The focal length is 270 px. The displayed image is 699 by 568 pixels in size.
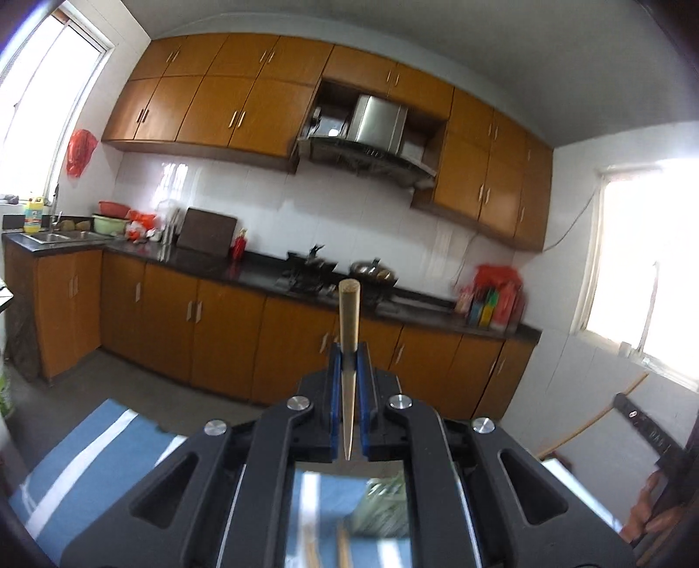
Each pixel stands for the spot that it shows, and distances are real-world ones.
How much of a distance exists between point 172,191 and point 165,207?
6.98 inches

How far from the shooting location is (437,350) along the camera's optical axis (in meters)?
1.506

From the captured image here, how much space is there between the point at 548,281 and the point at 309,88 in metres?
2.166

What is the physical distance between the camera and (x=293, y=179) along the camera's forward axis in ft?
5.791

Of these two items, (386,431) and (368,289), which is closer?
(386,431)

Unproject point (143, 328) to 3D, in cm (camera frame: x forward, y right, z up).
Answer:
(123.2, -121.4, -25.6)

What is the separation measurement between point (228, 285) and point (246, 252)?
581 mm

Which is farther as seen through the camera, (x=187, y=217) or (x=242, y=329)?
(x=187, y=217)

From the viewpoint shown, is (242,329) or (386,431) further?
(242,329)

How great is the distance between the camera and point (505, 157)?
1583mm

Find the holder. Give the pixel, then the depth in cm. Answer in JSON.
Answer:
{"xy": [380, 509], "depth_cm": 26.9}

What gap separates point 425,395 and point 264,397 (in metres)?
0.982

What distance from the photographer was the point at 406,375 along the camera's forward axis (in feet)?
4.939

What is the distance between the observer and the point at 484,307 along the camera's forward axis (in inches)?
75.10

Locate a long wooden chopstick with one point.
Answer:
(348, 319)

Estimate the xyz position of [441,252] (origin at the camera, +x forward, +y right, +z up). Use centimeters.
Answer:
(200.4, 71.9, 25.8)

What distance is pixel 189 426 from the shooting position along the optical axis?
3.501 ft

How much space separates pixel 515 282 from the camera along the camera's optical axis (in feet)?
6.095

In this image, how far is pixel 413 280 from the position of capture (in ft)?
6.578
